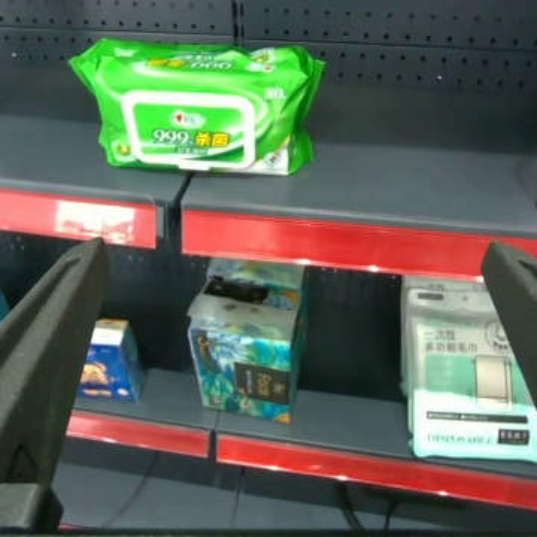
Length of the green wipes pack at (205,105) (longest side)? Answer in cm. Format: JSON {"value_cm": 18.4}
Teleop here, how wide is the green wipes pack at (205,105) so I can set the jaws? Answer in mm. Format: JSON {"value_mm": 111}
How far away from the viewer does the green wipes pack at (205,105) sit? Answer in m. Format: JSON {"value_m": 0.413}
